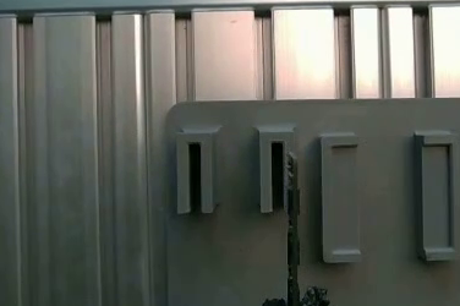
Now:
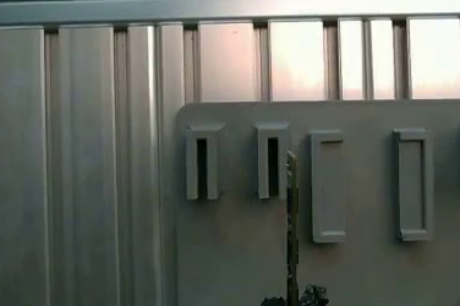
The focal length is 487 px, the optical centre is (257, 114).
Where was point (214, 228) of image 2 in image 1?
[210, 245]
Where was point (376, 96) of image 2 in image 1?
[394, 94]
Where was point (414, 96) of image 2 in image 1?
[437, 94]
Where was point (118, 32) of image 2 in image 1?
[101, 21]
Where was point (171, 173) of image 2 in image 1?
[161, 182]
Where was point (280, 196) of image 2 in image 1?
[284, 206]
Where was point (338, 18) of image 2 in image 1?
[351, 6]
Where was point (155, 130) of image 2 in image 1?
[143, 133]
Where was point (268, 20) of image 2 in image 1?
[271, 7]
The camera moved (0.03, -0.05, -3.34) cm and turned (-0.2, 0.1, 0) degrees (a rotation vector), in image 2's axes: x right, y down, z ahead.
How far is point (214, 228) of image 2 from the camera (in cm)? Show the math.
In image 1: (210, 245)
Lens distortion: small
Without the rotation = (210, 245) rotated by (0.2, -0.1, 0) degrees = (209, 243)
Parallax in y = 243 - 228 = 15 px
Pixels from centre = 243 - 114 = 129 px
Depth = (focal length * move down - pixels from centre * move ahead) / parallax = (487 * (-0.05) - 129 * (-3.34)) / 15 = (-24.35 - (-430.86)) / 15 = 406.51 / 15 = 27.1 cm
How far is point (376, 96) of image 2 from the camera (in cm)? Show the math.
In image 1: (394, 94)
Lens distortion: small
Without the rotation = (394, 94) rotated by (0.2, -0.1, 0) degrees = (393, 92)
Parallax in x = 393 - 376 = 17 px
Pixels from centre = 393 - 257 = 136 px
Depth = (focal length * move right - pixels from centre * move ahead) / parallax = (487 * 0.03 - 136 * (-3.34)) / 17 = (14.61 - (-454.24)) / 17 = 468.85 / 17 = 27.6 cm
